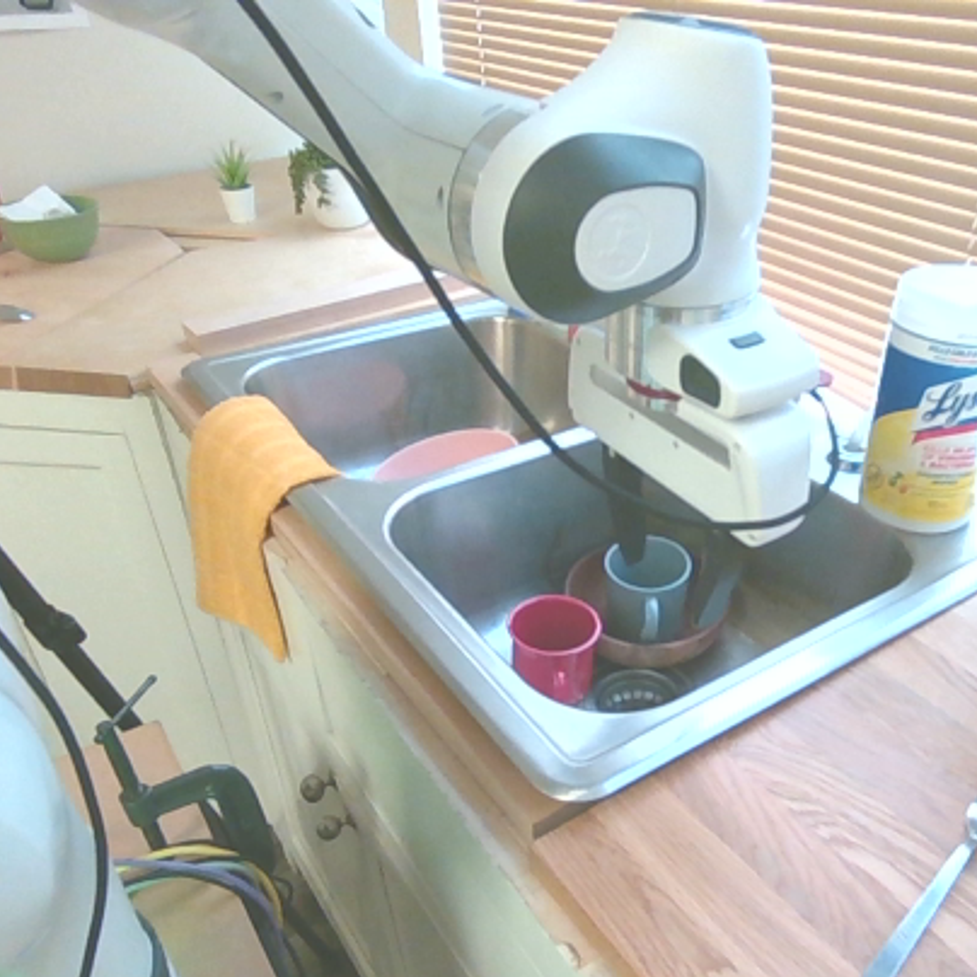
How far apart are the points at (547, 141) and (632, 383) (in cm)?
17.3
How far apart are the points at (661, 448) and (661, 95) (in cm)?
20.6
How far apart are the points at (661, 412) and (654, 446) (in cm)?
2.4
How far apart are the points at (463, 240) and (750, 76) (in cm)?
15.5
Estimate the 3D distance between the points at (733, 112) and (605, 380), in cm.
19.9
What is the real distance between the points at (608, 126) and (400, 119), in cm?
11.5
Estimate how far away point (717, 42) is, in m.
0.43
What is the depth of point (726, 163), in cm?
46.0
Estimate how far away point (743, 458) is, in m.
0.51
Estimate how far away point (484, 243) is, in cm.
43.3
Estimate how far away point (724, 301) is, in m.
0.50
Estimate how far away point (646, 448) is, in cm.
59.7
